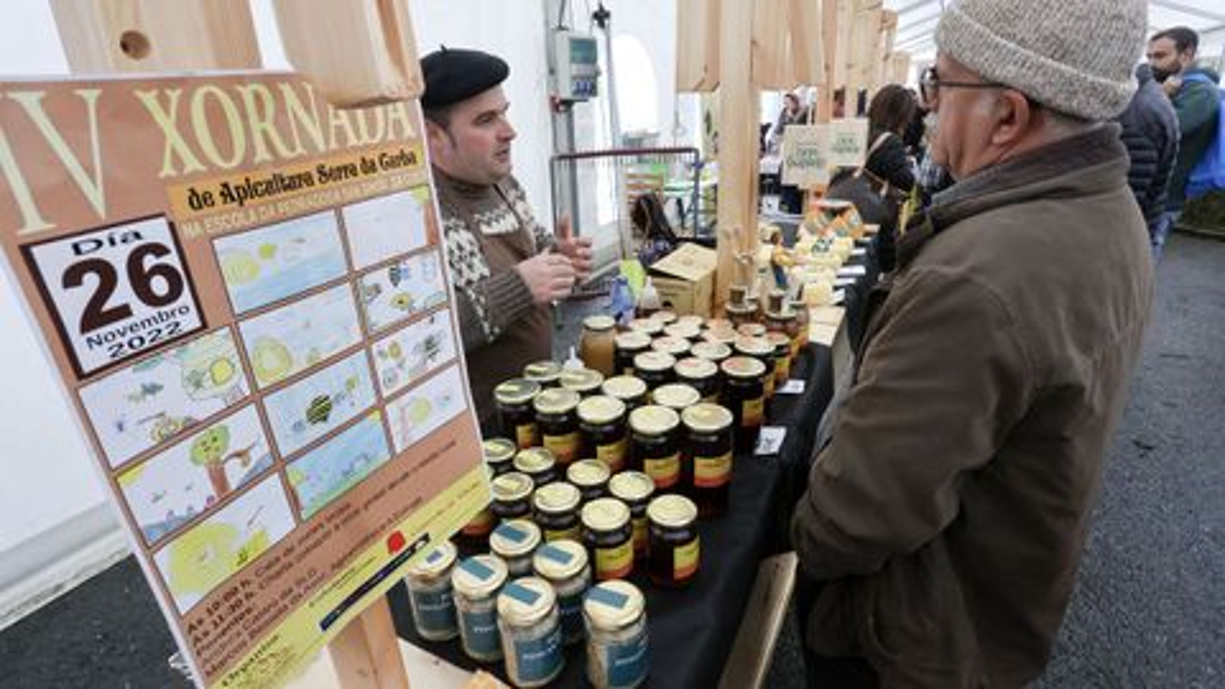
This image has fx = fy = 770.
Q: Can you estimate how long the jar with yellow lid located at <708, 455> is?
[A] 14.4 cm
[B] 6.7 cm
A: [A] 14.4 cm
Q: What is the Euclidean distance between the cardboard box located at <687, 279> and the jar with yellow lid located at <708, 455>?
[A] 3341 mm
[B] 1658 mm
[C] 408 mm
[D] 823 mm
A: [D] 823 mm
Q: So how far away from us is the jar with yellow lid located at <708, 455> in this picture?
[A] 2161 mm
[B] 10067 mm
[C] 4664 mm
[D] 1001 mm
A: [D] 1001 mm
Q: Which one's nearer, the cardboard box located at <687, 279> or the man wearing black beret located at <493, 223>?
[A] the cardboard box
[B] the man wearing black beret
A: [B] the man wearing black beret
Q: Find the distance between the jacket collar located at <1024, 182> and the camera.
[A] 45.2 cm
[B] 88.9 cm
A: [B] 88.9 cm
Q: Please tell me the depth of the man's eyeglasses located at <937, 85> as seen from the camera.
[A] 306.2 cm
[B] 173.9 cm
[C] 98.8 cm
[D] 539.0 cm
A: [C] 98.8 cm
